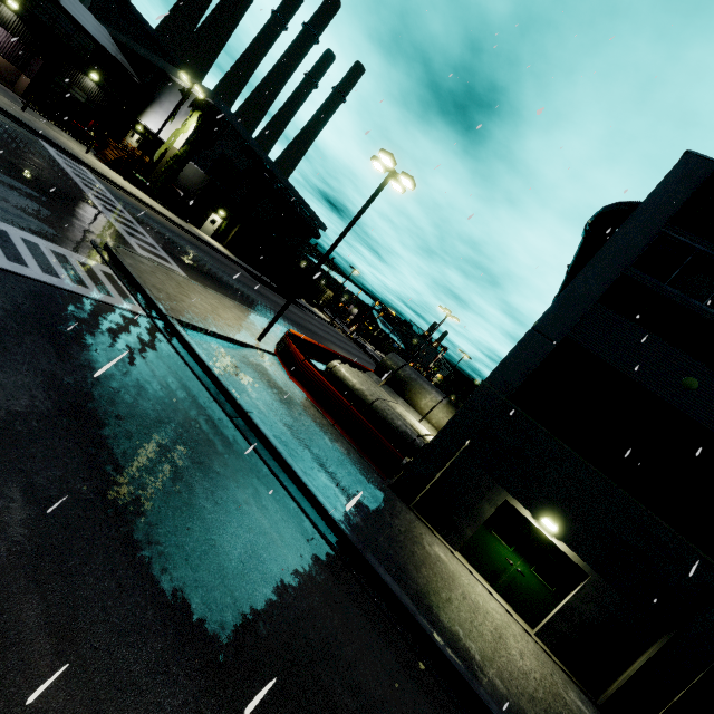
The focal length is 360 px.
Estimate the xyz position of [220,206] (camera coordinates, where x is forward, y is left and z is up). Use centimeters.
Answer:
(3834, 1468, 1612)

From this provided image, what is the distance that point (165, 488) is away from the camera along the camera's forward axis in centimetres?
585

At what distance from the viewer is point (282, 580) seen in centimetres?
595

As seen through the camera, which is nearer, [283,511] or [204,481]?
[204,481]

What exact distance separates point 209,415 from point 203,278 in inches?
590

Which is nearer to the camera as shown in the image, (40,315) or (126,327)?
(40,315)

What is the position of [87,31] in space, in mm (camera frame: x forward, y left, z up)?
(29906, 22570, 27243)

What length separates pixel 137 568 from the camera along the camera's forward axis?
446cm

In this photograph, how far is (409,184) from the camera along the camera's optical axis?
50.8 ft

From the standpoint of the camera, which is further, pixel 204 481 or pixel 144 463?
pixel 204 481

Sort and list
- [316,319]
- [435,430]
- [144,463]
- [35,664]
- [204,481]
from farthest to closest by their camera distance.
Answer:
1. [316,319]
2. [435,430]
3. [204,481]
4. [144,463]
5. [35,664]

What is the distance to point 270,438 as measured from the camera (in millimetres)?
9234

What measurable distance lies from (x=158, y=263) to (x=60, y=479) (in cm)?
1338

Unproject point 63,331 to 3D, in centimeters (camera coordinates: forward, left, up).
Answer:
(741, 610, 52)

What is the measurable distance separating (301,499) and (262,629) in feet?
11.1

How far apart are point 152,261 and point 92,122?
97.2 ft

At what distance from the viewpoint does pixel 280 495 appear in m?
7.96

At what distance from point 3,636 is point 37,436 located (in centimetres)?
266

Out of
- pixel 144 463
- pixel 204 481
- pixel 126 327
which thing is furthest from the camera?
pixel 126 327

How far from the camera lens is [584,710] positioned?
924 cm

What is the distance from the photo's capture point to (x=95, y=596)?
3.90m

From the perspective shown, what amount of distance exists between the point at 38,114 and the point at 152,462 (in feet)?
124

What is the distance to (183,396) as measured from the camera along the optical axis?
28.2ft
